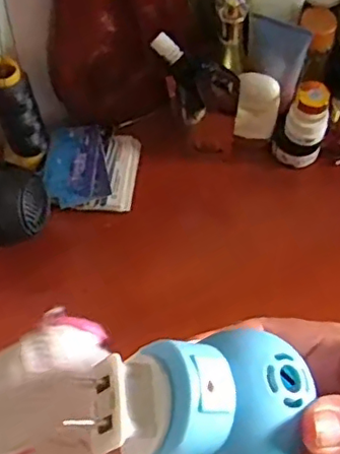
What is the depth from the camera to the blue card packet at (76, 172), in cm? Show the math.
Edge pixels: (76, 126), (76, 207)
Physical size parallel to the image plane ≈ 8.4 cm
Size in the image = 207 − 126 = 81 px
Focal length ≈ 600 px
Distance = focal length × physical size ÷ size in the image = 600 × 8.4 ÷ 81 = 62.2 cm
